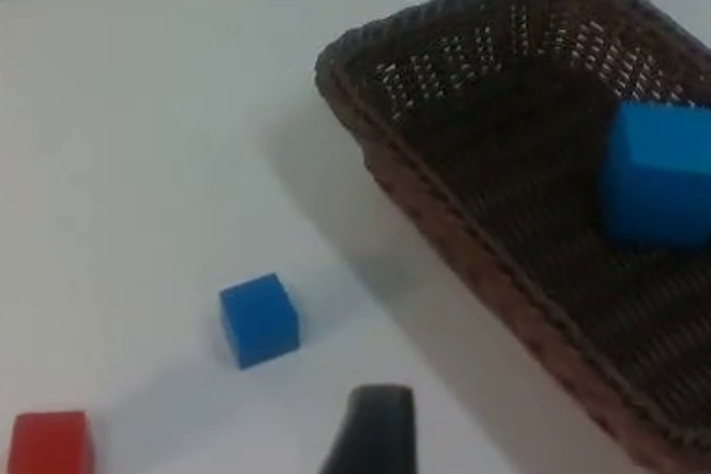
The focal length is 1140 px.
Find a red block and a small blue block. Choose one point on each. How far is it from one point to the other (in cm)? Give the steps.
Red block: pixel (51, 454), depth: about 46.4 cm
Small blue block: pixel (258, 312), depth: about 51.8 cm
Offset across the image: about 9.2 cm
Depth offset = 51.8 - 46.4 = 5.4 cm
Distance = sqrt(offset across the image^2 + depth offset^2) = sqrt(9.2^2 + 5.4^2) = 10.7 cm
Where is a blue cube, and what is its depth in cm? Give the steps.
Pixel: (669, 178)
Edges: (663, 245), (676, 107)
Apparent size = sqrt((676 - 663)^2 + (245 - 107)^2) = 139 px
Actual size: about 6.8 cm
Distance from the camera = focal length * actual size / apparent size = 1140 * 6.8 / 139 = 55.8 cm
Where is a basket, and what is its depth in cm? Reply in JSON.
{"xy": [710, 359], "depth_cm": 52.5}
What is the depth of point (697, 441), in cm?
42.8
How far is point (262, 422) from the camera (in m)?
0.51
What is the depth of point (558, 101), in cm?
64.8
